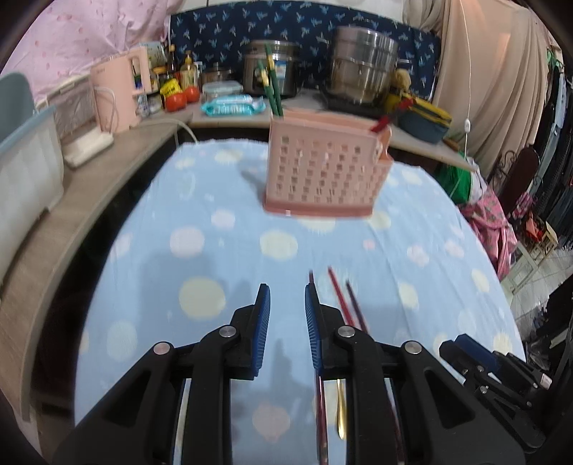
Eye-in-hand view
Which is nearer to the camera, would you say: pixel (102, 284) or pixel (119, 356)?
pixel (119, 356)
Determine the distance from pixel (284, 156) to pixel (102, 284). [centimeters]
29.9
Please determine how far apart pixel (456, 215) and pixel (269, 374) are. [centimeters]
51.1
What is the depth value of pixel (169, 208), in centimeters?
31.1
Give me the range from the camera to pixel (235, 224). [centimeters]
30.4
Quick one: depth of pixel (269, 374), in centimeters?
18.0
